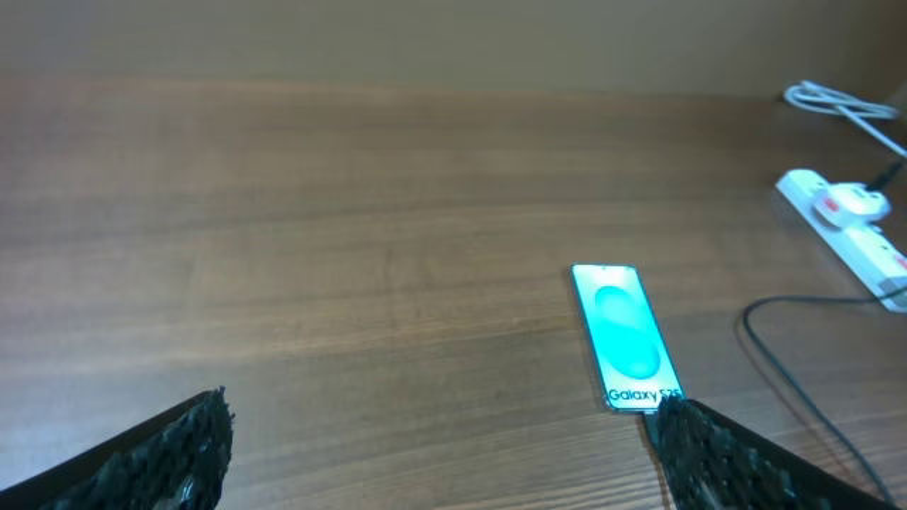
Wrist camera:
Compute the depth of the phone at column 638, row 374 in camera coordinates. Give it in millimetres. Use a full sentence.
The range from the camera to the phone at column 638, row 374 is 383 mm.
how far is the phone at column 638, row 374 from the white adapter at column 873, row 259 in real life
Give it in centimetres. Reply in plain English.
Straight-line distance, the white adapter at column 873, row 259 to the phone at column 638, row 374: 35.2 cm.
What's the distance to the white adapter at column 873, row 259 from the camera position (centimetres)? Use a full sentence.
The camera sees the white adapter at column 873, row 259 at a depth of 50.8 cm.
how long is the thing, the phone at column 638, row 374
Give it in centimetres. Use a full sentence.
The estimated length of the phone at column 638, row 374 is 14.3 cm.
